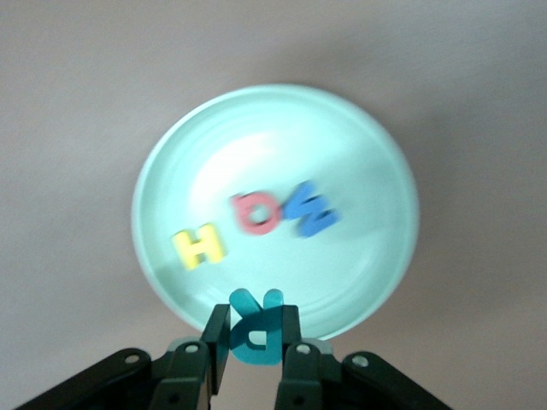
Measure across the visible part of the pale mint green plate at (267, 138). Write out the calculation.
Physical size: about 20.0 cm
Edge pixels: (134, 199), (417, 219)
Apparent size = sqrt((417 - 134)^2 + (219 - 199)^2) = 284 px
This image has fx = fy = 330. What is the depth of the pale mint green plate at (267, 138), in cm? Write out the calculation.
Distance = focal length * physical size / apparent size = 330 * 20.0 / 284 = 23.2 cm
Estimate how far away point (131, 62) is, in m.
0.228
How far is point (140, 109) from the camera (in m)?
0.237
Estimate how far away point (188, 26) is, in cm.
22.1
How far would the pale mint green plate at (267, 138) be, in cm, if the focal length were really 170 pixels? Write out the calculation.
Distance = focal length * physical size / apparent size = 170 * 20.0 / 284 = 12.0 cm
